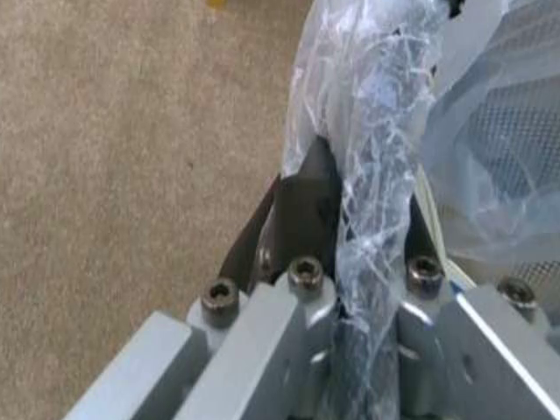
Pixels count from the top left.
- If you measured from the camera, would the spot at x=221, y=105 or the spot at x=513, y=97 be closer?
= spot at x=513, y=97
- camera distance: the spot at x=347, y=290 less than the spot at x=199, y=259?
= yep
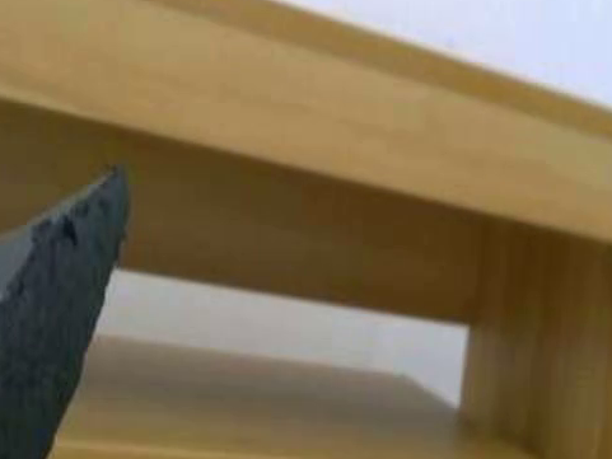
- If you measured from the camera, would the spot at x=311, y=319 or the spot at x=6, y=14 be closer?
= spot at x=6, y=14
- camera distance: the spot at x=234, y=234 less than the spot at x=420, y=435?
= nope
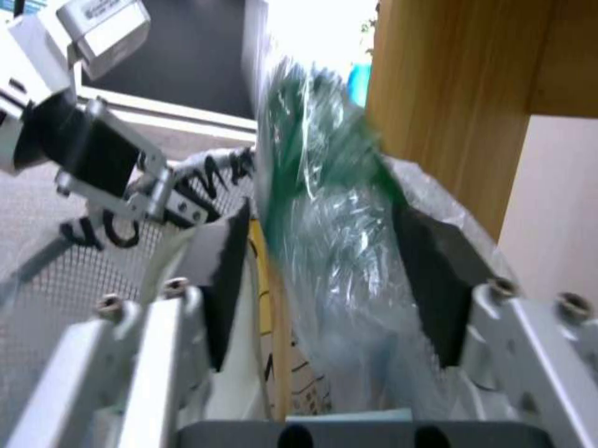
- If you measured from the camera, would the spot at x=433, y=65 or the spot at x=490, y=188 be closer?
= spot at x=433, y=65
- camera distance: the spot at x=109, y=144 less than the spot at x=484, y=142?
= yep
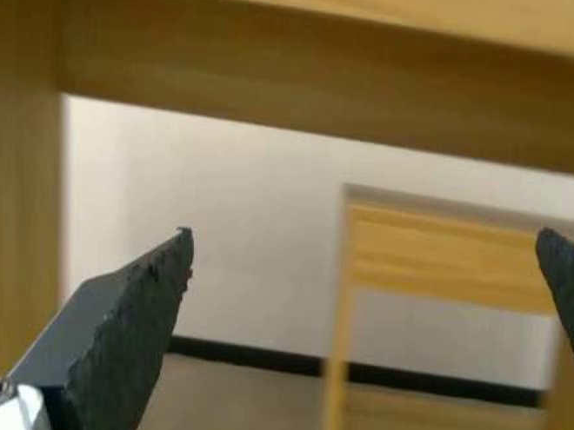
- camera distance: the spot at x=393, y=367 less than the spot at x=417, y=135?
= nope
